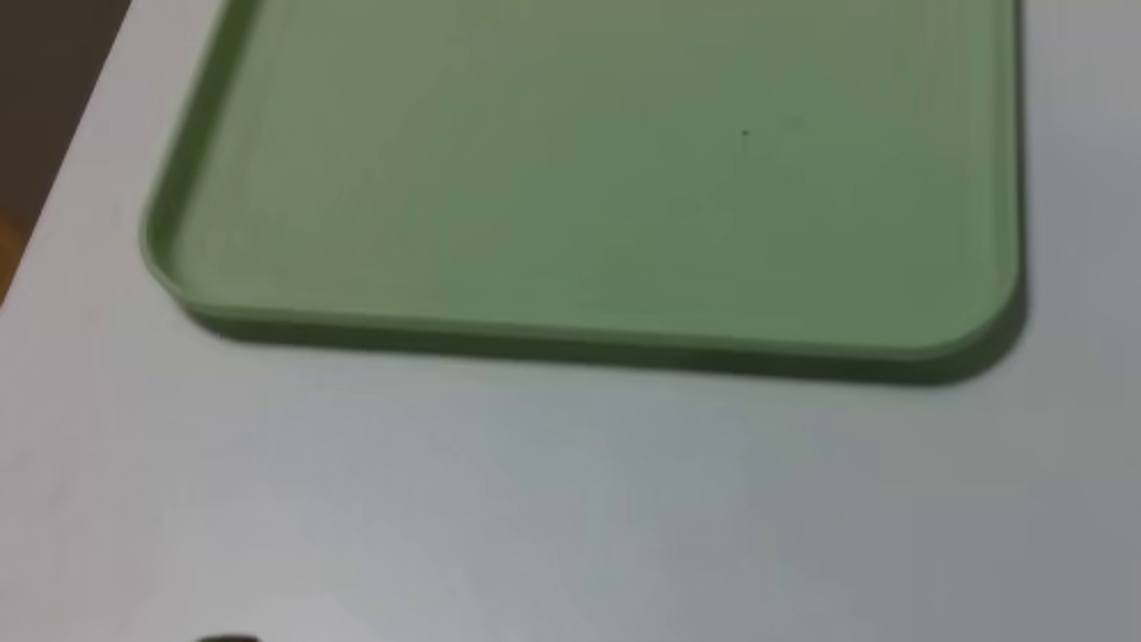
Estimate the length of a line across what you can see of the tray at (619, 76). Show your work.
Physical span ≈ 24.0 cm
Opposite edges: (191, 103), (1020, 103)
Span in pixels = 1020 - 191 = 829 px
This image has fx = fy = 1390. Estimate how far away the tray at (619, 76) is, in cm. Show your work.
Depth = focal length * physical span / span in pixels = 1390 * 24.0 / 829 = 40.2 cm
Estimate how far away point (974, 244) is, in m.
0.38
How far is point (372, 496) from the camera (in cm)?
34.9
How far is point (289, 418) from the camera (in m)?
0.36
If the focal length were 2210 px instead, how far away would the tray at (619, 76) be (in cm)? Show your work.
Depth = focal length * physical span / span in pixels = 2210 * 24.0 / 829 = 64.0 cm
